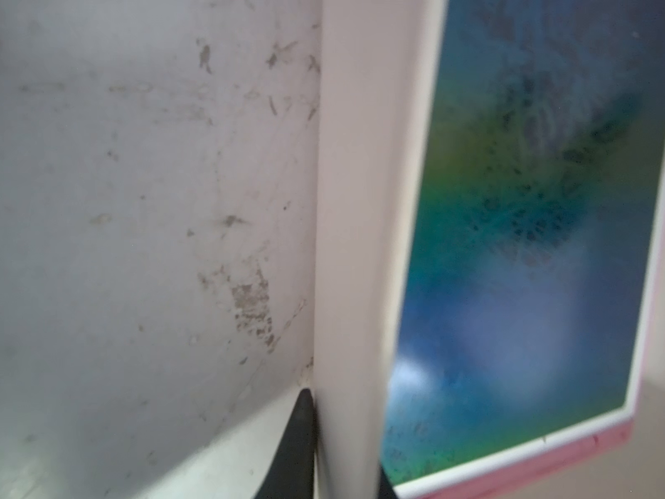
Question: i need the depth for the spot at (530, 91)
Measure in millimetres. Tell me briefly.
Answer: Approximately 82 mm.

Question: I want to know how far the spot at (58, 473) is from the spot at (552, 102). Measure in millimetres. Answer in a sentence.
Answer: The distance is about 167 mm.

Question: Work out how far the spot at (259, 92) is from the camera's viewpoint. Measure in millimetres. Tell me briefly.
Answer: Roughly 83 mm from the viewpoint.

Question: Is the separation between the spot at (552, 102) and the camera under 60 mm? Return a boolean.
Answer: false

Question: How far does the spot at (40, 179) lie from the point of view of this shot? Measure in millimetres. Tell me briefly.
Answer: Looks like 61 mm.

